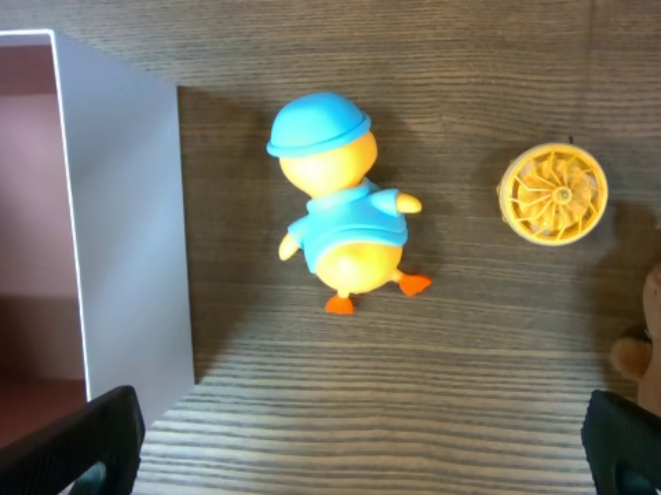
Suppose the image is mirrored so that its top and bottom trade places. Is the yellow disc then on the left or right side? right
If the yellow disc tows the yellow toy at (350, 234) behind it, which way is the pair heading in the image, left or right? right
